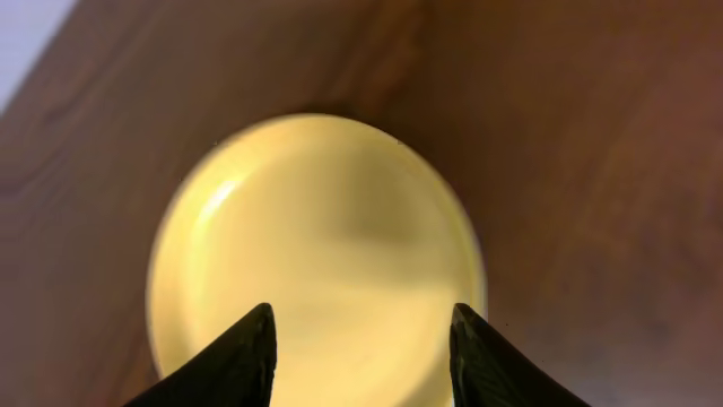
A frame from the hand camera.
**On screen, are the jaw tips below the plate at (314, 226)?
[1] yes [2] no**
[1] yes

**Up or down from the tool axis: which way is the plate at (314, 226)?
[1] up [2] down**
[2] down

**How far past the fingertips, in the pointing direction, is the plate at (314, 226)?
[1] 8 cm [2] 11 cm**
[2] 11 cm

